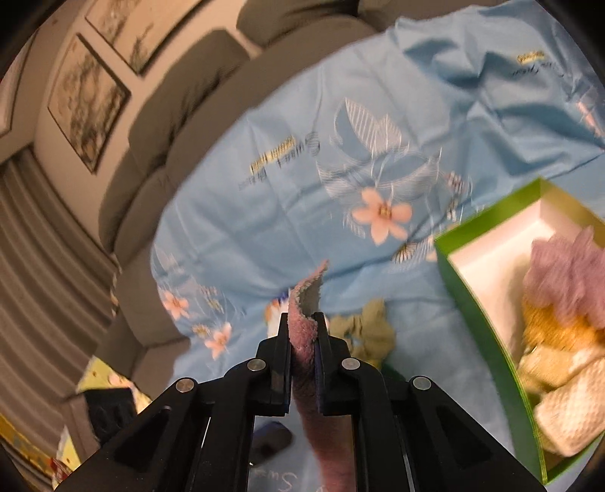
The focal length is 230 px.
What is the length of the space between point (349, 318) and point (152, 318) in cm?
75.1

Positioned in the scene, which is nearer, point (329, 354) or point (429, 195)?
point (329, 354)

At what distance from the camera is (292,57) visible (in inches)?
14.90

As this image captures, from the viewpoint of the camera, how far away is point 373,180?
1.045ft

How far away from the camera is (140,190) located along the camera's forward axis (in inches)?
28.37

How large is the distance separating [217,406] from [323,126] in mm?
364

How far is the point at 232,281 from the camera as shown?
525 millimetres

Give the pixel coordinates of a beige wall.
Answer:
(42, 125)

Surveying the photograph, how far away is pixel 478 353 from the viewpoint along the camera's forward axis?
0.176 m

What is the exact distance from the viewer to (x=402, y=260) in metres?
0.362

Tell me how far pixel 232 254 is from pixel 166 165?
428 millimetres

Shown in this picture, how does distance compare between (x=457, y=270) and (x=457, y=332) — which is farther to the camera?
(x=457, y=332)

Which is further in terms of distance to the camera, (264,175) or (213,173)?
(213,173)

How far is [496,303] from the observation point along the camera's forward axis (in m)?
0.193

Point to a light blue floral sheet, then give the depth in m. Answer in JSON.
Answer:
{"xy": [287, 212], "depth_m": 0.396}

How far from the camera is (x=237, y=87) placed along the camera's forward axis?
1.495 ft

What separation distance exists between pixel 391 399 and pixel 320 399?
2.3cm

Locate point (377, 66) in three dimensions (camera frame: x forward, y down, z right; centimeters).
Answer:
(24.2, -28.3, 11.3)

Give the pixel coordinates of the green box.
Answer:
(488, 314)

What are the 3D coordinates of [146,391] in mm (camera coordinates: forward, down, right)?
(592, 469, -546)

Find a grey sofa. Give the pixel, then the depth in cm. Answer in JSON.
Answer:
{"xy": [182, 125], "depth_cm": 57.1}
